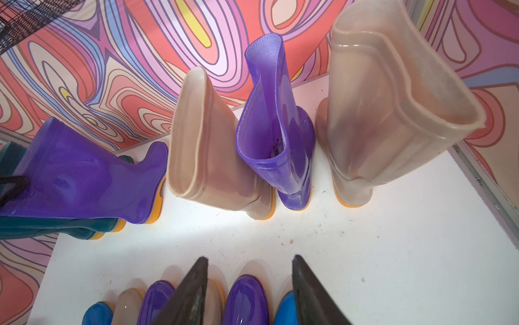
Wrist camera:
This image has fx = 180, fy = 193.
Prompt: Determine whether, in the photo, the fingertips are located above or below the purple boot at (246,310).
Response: Above

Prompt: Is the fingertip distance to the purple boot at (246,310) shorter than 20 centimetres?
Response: No

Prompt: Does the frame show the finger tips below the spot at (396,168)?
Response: Yes

